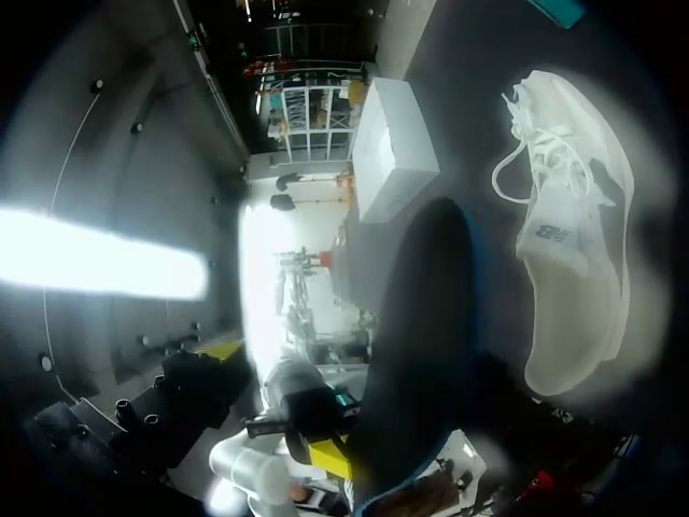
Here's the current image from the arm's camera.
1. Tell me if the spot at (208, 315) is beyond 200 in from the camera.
nope
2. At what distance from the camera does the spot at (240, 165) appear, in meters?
Around 4.833 m.
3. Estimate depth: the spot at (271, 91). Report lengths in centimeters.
I'd say 258.1 cm.
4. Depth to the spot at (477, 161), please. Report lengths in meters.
It's roughly 0.283 m from the lens.
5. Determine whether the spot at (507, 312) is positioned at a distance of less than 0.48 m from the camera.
yep
